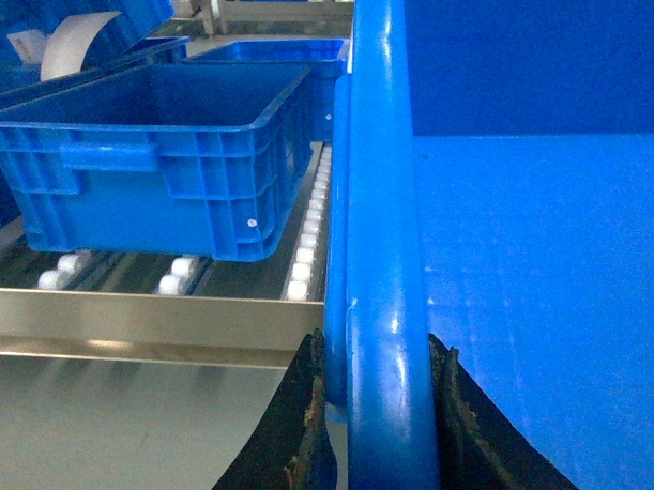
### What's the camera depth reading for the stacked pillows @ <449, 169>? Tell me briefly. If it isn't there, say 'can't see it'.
can't see it

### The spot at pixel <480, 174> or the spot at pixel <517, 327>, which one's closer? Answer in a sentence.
The nearer to the camera, of the spot at pixel <517, 327> and the spot at pixel <480, 174>, is the spot at pixel <517, 327>.

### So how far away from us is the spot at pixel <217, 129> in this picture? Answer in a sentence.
The range from the camera to the spot at pixel <217, 129> is 422 mm.

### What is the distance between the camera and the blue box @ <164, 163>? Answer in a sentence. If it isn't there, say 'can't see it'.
The blue box @ <164, 163> has a depth from the camera of 451 mm.

